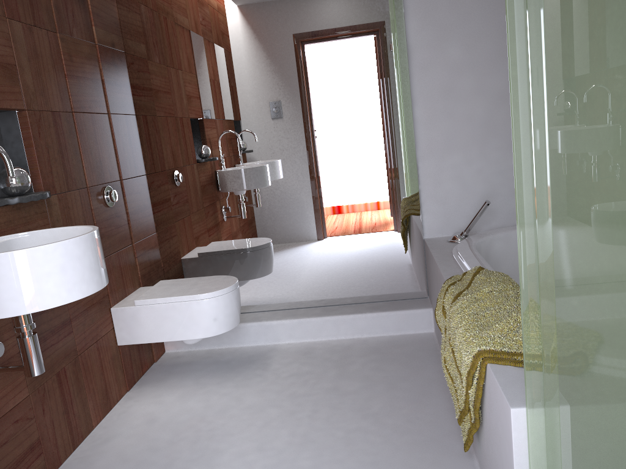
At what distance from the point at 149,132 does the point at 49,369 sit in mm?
1390

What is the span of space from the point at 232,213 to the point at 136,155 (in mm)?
578

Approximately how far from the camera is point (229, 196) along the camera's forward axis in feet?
9.52

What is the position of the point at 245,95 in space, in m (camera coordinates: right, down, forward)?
(-0.35, -0.72, 2.79)

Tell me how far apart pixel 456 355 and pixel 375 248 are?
4.18 feet

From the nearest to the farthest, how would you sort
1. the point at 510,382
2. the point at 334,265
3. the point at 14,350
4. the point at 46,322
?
the point at 510,382
the point at 14,350
the point at 46,322
the point at 334,265

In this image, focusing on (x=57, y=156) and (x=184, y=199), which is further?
(x=184, y=199)

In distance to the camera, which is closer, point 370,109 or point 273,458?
point 273,458

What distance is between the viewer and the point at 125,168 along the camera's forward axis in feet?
8.78

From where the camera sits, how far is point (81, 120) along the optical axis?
2.32 m

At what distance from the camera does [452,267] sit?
7.42ft

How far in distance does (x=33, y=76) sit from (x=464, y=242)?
1928mm

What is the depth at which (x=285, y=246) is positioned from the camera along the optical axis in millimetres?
2927

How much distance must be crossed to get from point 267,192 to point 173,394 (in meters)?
1.11

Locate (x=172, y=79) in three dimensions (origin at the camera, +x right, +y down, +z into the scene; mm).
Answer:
(-727, -803, 2810)

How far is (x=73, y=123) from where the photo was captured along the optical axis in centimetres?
226

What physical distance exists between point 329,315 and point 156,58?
5.26 feet

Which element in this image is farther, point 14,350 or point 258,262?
point 258,262

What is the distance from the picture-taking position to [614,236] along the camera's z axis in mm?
696

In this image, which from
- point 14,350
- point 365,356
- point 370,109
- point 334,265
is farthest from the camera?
point 334,265

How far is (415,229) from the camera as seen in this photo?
2841mm

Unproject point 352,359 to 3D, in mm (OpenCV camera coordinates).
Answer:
(186, 591, 2561)

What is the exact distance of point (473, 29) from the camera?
2.64 metres
